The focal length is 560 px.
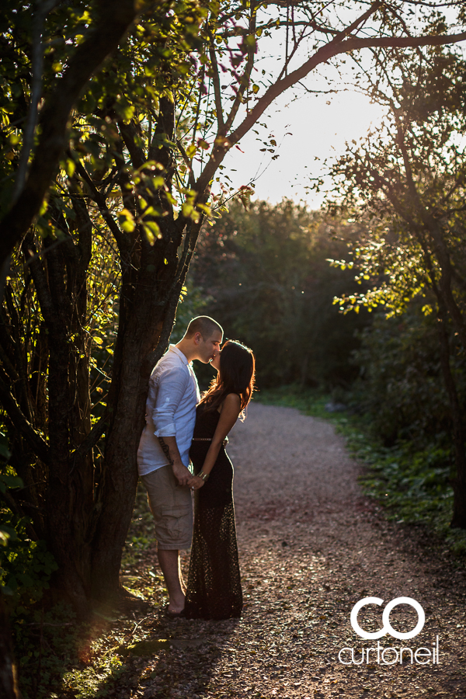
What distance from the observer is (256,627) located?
3855 mm

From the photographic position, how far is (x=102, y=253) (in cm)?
410

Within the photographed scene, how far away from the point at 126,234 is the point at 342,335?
17332 mm

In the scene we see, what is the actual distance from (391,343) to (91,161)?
395 inches

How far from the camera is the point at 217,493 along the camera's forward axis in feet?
13.0

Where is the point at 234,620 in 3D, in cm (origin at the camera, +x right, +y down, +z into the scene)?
(1, 193, 396)

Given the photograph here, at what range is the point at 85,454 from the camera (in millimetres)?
3566

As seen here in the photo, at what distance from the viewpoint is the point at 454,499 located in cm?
561

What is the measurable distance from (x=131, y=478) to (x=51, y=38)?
2.65 meters

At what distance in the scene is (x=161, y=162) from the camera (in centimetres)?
353

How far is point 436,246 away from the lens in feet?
17.0

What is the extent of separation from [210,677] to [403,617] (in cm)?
151

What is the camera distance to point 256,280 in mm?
24969

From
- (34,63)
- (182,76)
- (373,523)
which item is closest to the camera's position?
(34,63)

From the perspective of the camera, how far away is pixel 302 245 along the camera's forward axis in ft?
80.6

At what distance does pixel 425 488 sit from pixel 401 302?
9.00ft

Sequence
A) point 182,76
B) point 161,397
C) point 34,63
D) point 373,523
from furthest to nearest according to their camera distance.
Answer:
point 373,523, point 161,397, point 182,76, point 34,63

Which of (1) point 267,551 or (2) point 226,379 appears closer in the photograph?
(2) point 226,379

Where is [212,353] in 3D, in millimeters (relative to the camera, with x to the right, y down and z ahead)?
(-147, 30, 3988)

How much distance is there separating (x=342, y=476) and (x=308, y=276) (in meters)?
14.1

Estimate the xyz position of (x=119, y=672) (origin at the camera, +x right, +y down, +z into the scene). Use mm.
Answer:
(-628, 1793, 3104)

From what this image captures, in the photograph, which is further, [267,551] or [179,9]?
[267,551]

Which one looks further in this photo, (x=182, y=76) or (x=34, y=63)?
(x=182, y=76)
